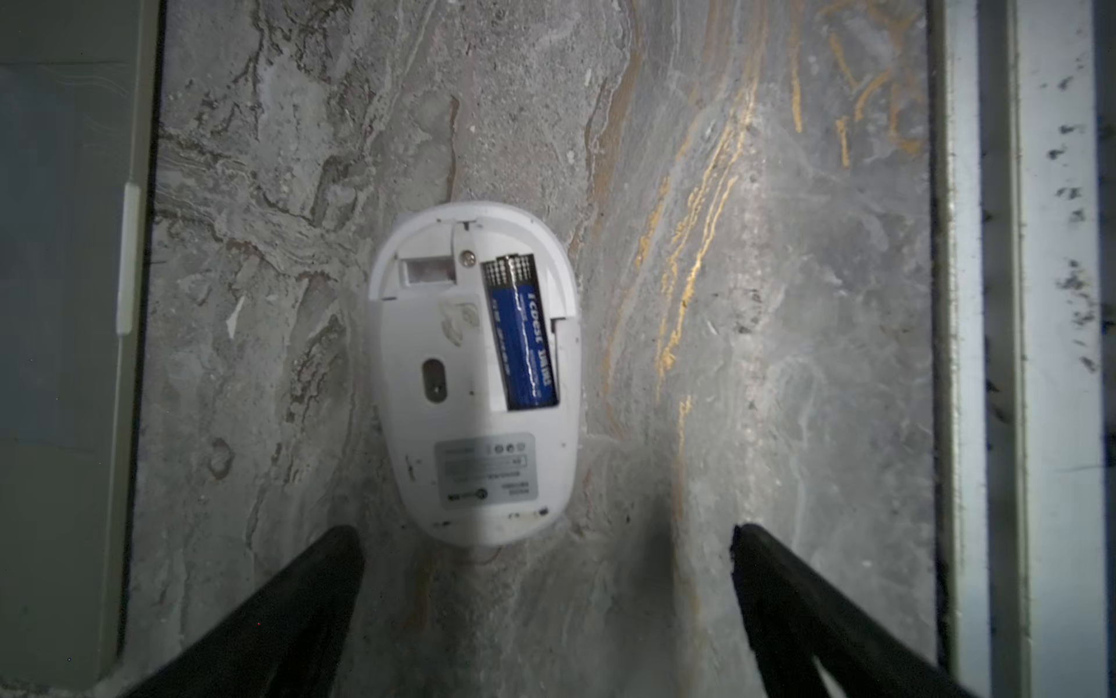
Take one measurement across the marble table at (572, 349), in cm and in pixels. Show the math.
Physical span ~ 27.7 cm
Endpoints: (147, 349), (930, 349)
Span in the image = 930 - 147 = 783 px
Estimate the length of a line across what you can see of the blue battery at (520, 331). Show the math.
Physical span ~ 1.4 cm
Endpoints: (495, 336), (545, 327)
Span in the image = sqrt((545 - 495)**2 + (336 - 327)**2) = 51 px
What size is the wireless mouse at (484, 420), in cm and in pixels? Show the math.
Physical span ~ 9.5 cm
Endpoints: (465, 202), (495, 546)
Span in the image = sqrt((495 - 465)**2 + (546 - 202)**2) = 345 px
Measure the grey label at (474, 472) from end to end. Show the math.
Physical span ~ 2.9 cm
Endpoints: (436, 477), (536, 466)
Span in the image = sqrt((536 - 436)**2 + (477 - 466)**2) = 101 px
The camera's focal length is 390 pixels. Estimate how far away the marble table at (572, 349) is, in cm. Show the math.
Depth = focal length * physical span / span in the image = 390 * 27.7 / 783 = 13.8 cm
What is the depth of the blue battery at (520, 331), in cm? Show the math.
Depth = focal length * physical span / span in the image = 390 * 1.4 / 51 = 10.7 cm
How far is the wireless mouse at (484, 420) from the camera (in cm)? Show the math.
Depth = focal length * physical span / span in the image = 390 * 9.5 / 345 = 10.7 cm
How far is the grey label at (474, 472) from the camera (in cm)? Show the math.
Depth = focal length * physical span / span in the image = 390 * 2.9 / 101 = 11.2 cm
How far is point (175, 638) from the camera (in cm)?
15.4
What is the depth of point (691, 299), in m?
0.130
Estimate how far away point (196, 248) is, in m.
0.151
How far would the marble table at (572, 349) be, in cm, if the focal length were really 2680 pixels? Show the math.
Depth = focal length * physical span / span in the image = 2680 * 27.7 / 783 = 94.8 cm
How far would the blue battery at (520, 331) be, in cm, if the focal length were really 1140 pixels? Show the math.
Depth = focal length * physical span / span in the image = 1140 * 1.4 / 51 = 31.3 cm
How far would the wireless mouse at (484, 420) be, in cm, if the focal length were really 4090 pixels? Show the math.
Depth = focal length * physical span / span in the image = 4090 * 9.5 / 345 = 112.6 cm
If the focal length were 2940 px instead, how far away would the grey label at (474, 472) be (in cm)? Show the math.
Depth = focal length * physical span / span in the image = 2940 * 2.9 / 101 = 84.4 cm
